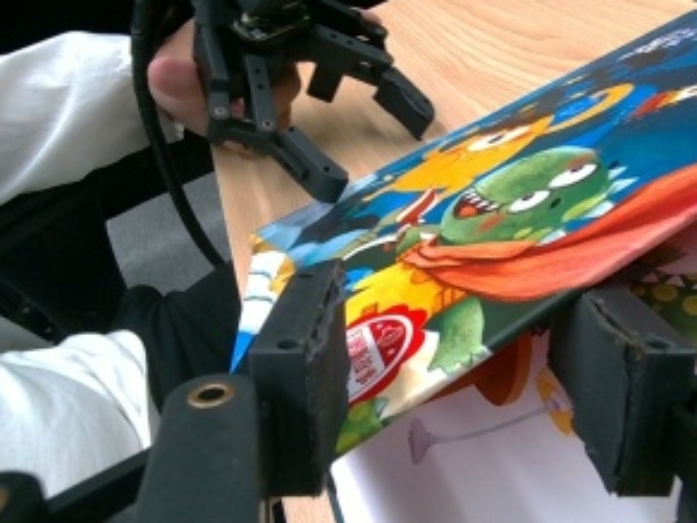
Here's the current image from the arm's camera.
From the lens, the spot at [292, 197] is about 318 millimetres away.
In the real scene, the spot at [192, 271] and the spot at [99, 242] are separated by 724 millimetres, point to point.
From where the picture was taken, the spot at [569, 146] is about 180 millimetres away.
